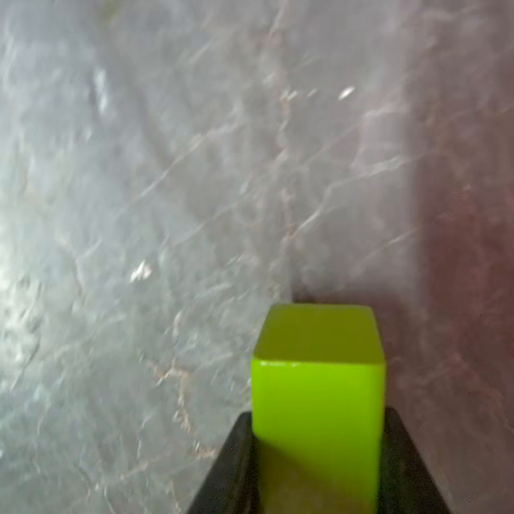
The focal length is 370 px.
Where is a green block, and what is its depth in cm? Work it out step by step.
Position in the image: (319, 363)
Edges: (253, 432), (381, 432)
Apparent size = 381 - 253 = 128 px
True size ≈ 2.8 cm
Distance = focal length * true size / apparent size = 370 * 2.8 / 128 = 8.1 cm
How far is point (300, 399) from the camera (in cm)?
8.0
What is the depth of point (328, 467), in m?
0.08
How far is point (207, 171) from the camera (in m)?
0.11
